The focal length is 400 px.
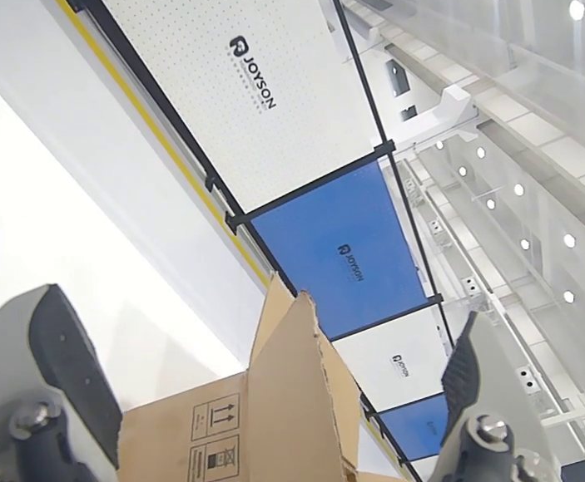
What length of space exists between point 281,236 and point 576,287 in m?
6.175

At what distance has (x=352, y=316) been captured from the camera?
11.044ft

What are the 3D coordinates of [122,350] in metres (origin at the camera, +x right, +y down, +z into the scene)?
(-0.194, 0.124, 0.432)

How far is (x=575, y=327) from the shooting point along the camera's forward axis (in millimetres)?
6805

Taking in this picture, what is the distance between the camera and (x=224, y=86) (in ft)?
7.542

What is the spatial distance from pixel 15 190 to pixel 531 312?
26.602 ft

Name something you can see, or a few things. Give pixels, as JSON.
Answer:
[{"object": "box", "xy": [215, 440]}]

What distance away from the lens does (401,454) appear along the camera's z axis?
4.647 m

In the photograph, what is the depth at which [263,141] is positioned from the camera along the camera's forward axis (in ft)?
8.167

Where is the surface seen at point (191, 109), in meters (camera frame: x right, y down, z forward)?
(-0.577, -0.754, 2.358)

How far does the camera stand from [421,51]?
7.686 metres

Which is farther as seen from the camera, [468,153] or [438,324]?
[468,153]

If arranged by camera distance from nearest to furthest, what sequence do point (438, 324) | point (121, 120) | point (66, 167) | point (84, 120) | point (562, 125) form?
point (66, 167) < point (84, 120) < point (121, 120) < point (438, 324) < point (562, 125)

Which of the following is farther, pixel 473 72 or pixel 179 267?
pixel 473 72

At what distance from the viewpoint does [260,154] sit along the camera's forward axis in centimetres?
253.7

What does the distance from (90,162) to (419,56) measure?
7391mm

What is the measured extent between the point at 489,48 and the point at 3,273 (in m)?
8.450

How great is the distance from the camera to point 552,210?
258.44 inches
